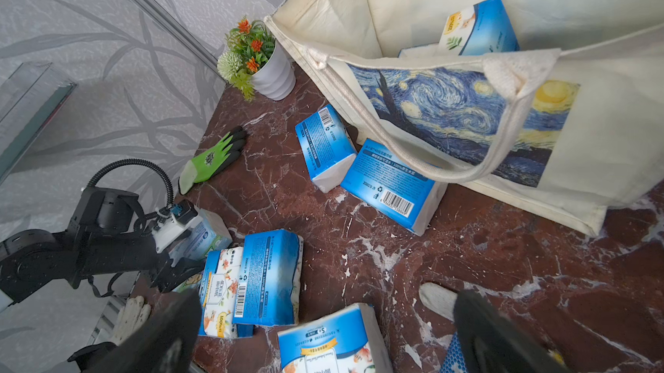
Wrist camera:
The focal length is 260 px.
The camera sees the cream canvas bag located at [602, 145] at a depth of 0.210 m.
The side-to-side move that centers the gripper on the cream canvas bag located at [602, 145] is 0.225 m right.
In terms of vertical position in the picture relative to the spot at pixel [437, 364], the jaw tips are further up.
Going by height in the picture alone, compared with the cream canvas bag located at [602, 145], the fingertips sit lower.
